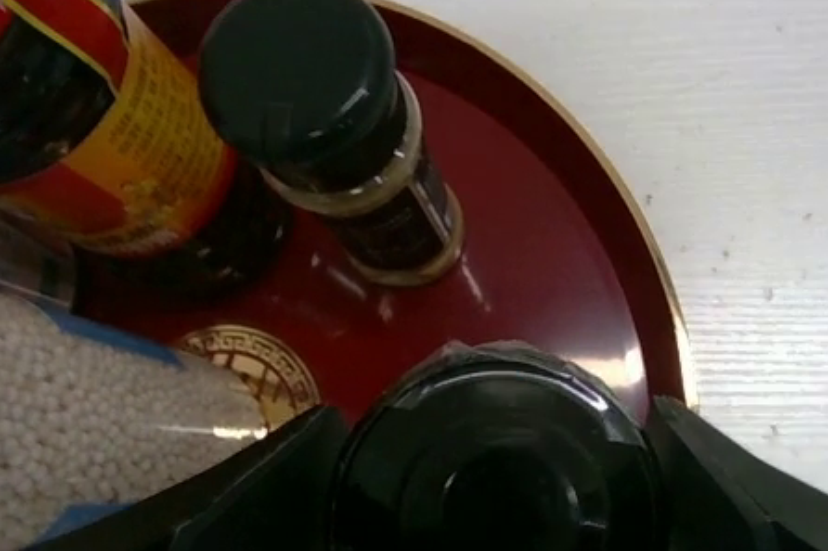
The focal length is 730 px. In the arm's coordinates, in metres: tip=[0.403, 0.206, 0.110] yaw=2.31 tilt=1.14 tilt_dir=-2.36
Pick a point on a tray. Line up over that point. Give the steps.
Tray: pixel (646, 262)
Going straight down, the gripper lands at: (494, 418)
Offset right in the image ≈ 0.038 m
Offset up in the image ≈ 0.053 m
Image right, in the arm's axes = (cos(yaw), sin(yaw)) = (cos(2.31), sin(2.31)) = (-0.674, 0.739)
Image up, in the arm's axes = (-sin(yaw), cos(yaw)) = (-0.739, -0.674)
Move = offset right * image right + offset up * image up = 0.038 * (-0.674, 0.739) + 0.053 * (-0.739, -0.674) = (-0.065, -0.008) m
New position = tip + move = (0.403, 0.206) + (-0.065, -0.008) = (0.338, 0.198) m
Distance to move = sqrt((-0.065)^2 + (-0.008)^2) = 0.065 m
Lined up before the move (within 0.02 m)? 0.065 >= 0.02, so no
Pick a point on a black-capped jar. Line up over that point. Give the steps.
Black-capped jar: pixel (498, 512)
Going straight down, the gripper lands at: (494, 418)
Offset right in the image ≈ 0.005 m
Offset up in the image ≈ -0.020 m
Image right, in the arm's axes = (cos(yaw), sin(yaw)) = (cos(2.31), sin(2.31)) = (-0.674, 0.739)
Image up, in the arm's axes = (-sin(yaw), cos(yaw)) = (-0.739, -0.674)
Move = offset right * image right + offset up * image up = 0.005 * (-0.674, 0.739) + (-0.020) * (-0.739, -0.674) = (0.011, 0.017) m
New position = tip + move = (0.403, 0.206) + (0.011, 0.017) = (0.414, 0.223) m
Distance to move = sqrt(0.011^2 + 0.017^2) = 0.02025 m
Lined up before the move (within 0.02 m)? 0.02025 >= 0.02, so no
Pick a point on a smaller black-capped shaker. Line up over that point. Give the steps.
Smaller black-capped shaker: pixel (322, 104)
Going straight down, the gripper lands at: (494, 418)
Offset right in the image ≈ -0.030 m
Offset up in the image ≈ 0.059 m
Image right, in the arm's axes = (cos(yaw), sin(yaw)) = (cos(2.31), sin(2.31)) = (-0.674, 0.739)
Image up, in the arm's axes = (-sin(yaw), cos(yaw)) = (-0.739, -0.674)
Move = offset right * image right + offset up * image up = -0.030 * (-0.674, 0.739) + 0.059 * (-0.739, -0.674) = (-0.023, -0.062) m
New position = tip + move = (0.403, 0.206) + (-0.023, -0.062) = (0.380, 0.144) m
Distance to move = sqrt((-0.023)^2 + (-0.062)^2) = 0.066 m
Lined up before the move (within 0.02 m)? 0.066 >= 0.02, so no
